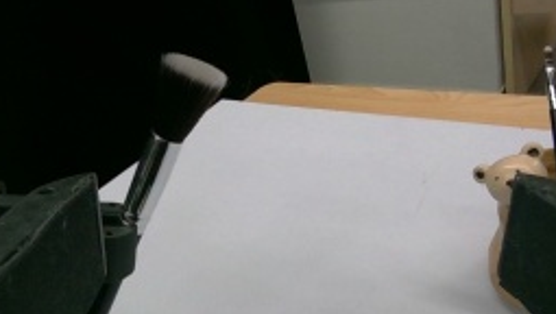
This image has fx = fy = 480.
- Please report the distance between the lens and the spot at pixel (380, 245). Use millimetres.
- The camera is 359 millimetres from the spot at pixel (380, 245).
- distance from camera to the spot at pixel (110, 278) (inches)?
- It's roughly 7.6 inches from the lens.
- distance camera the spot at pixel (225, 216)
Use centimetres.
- It's about 44.7 centimetres away.
